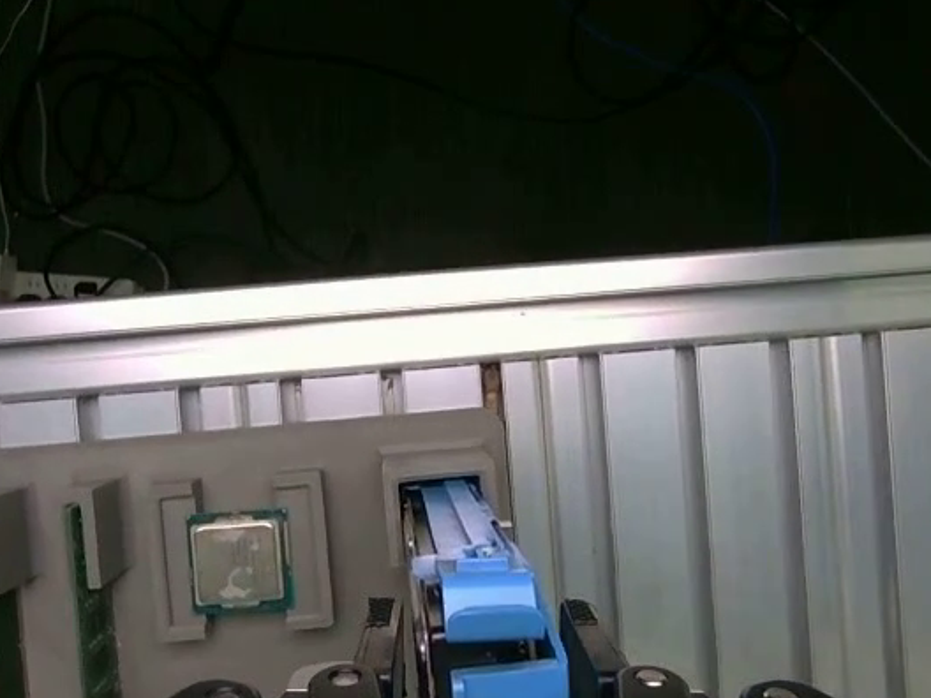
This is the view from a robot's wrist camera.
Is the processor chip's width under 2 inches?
yes
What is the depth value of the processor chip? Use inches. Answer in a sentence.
In camera coordinates, the processor chip has a depth of 10.0 inches.
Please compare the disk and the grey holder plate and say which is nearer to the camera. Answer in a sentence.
Weighing the disk against the grey holder plate for camera distance, the nearer is the disk.
